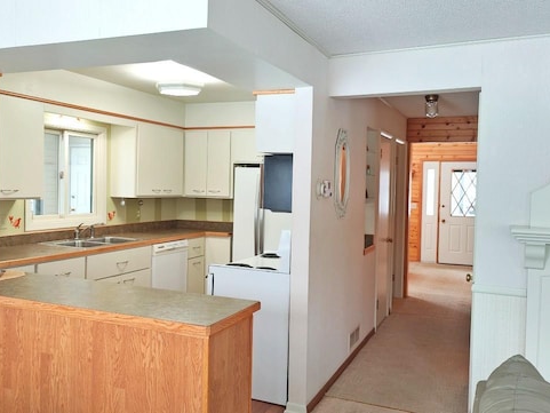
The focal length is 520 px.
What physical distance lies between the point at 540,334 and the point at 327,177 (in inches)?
62.4

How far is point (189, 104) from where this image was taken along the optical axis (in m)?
5.97

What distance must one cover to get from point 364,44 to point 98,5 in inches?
64.2

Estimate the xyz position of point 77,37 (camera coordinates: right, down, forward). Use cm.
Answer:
(-86, -73, 225)

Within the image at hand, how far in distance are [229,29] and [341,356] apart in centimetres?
276

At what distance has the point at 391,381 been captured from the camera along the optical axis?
13.0ft

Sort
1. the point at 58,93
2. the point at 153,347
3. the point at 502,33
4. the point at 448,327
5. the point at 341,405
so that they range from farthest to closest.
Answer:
the point at 448,327
the point at 58,93
the point at 341,405
the point at 502,33
the point at 153,347

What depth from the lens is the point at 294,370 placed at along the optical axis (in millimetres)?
3360

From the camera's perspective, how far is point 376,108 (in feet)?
16.1

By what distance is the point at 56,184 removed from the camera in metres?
4.82

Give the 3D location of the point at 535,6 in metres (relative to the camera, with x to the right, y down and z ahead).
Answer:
(1.23, -0.94, 2.47)

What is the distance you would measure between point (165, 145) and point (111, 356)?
12.4 ft

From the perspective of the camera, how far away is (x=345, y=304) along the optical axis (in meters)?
4.10

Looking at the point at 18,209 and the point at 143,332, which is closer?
the point at 143,332

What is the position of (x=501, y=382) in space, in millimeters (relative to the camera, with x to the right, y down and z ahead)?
(632, 492, 1464)

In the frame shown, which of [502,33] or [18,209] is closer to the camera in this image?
[502,33]

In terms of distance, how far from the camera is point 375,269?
5117 mm

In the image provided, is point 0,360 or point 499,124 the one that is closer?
point 0,360

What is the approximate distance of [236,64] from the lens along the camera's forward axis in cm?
265

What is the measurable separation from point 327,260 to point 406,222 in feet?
11.6

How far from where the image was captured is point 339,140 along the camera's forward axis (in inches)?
149

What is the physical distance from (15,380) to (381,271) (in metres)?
3.89

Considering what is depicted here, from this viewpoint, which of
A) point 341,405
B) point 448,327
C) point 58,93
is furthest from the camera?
point 448,327
